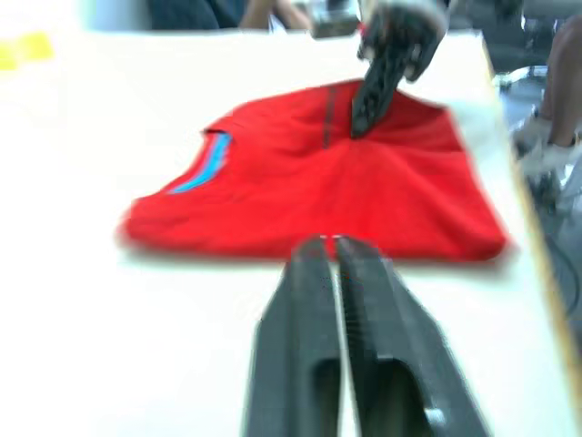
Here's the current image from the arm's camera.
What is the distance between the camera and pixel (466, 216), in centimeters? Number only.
21.5
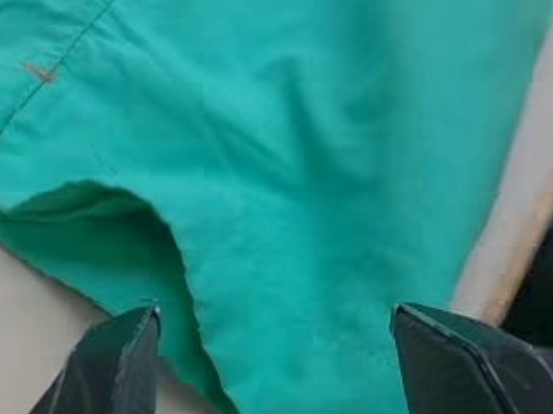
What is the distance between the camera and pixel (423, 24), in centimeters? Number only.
19.9
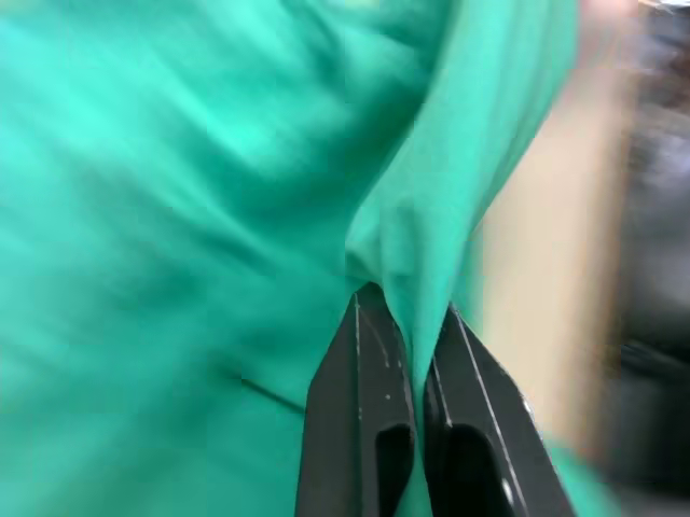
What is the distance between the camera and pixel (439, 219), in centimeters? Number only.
7.2
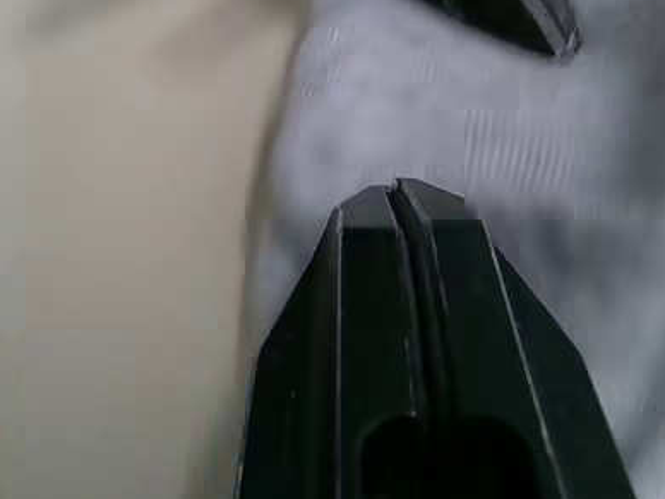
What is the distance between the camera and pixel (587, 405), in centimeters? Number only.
6.1
